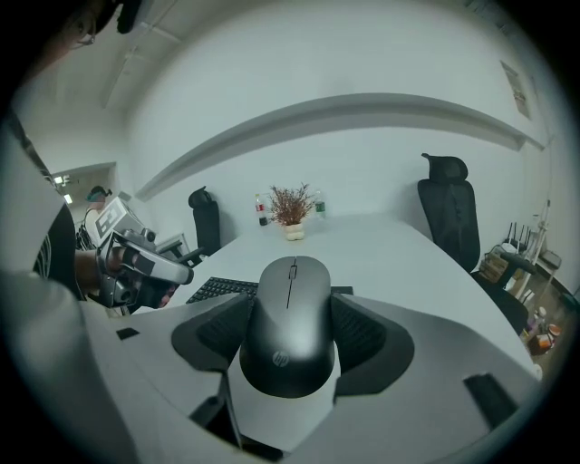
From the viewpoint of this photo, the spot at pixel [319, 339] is 7 centimetres away.
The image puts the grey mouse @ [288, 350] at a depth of 7 centimetres.
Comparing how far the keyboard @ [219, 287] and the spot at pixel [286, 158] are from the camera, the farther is the spot at pixel [286, 158].
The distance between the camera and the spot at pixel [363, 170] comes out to 78 centimetres.
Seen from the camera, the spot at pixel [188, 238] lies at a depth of 148 centimetres.
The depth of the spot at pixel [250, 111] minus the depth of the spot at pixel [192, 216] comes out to -63 centimetres.
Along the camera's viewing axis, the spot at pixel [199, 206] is 111 centimetres out.
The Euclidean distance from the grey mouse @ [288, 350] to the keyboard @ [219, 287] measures 38 centimetres.
